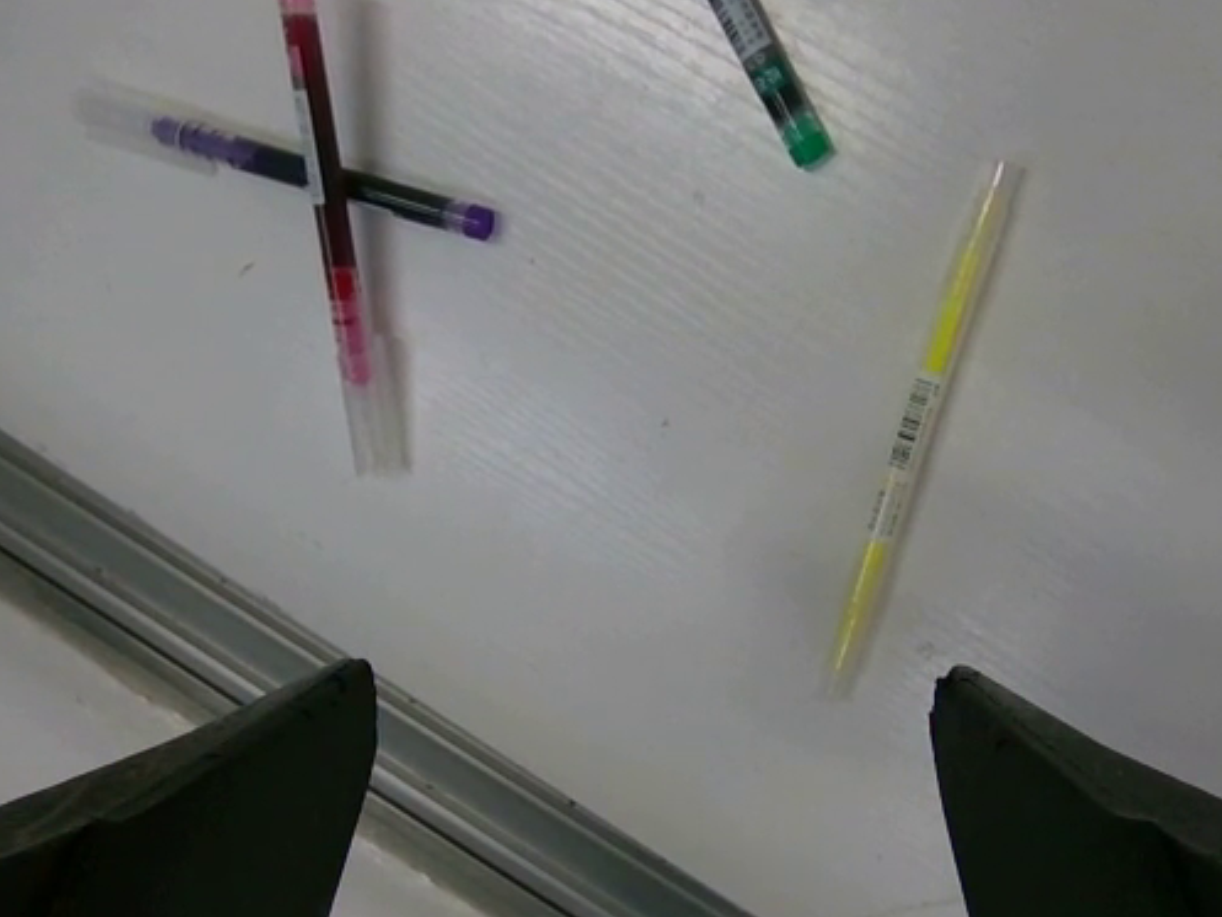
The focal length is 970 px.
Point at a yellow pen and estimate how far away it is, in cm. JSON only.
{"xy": [965, 283], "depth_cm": 24.2}
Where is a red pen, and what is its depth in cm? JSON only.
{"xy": [367, 394], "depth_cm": 30.1}
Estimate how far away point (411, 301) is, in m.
0.291
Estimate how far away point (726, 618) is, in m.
0.295
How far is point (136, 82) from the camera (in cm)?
29.4
